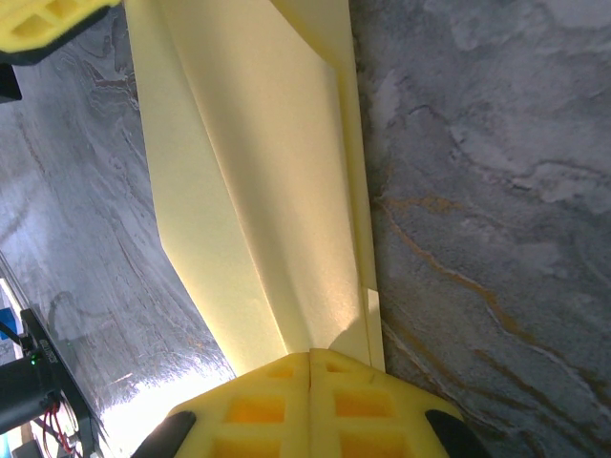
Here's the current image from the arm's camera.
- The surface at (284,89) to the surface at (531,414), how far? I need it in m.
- 0.076 meters
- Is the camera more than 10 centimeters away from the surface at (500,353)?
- no
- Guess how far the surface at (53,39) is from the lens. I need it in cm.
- 12.1 centimeters
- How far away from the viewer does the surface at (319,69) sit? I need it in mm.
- 73 millimeters
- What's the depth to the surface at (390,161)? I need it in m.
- 0.069 meters
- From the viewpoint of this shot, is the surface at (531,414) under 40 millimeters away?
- no
